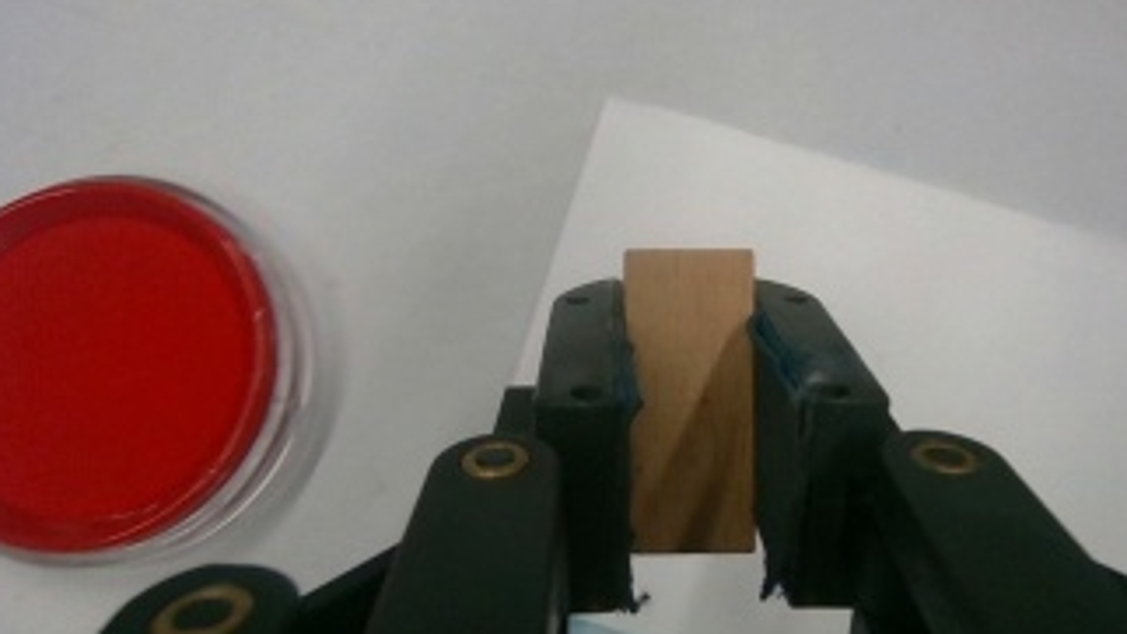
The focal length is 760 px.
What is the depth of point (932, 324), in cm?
16.4
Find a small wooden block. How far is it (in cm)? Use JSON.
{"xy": [687, 285], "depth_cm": 10.0}
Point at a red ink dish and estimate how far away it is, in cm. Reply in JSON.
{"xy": [96, 355], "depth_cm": 15.4}
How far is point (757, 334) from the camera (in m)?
0.099
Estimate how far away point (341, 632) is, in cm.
7.0
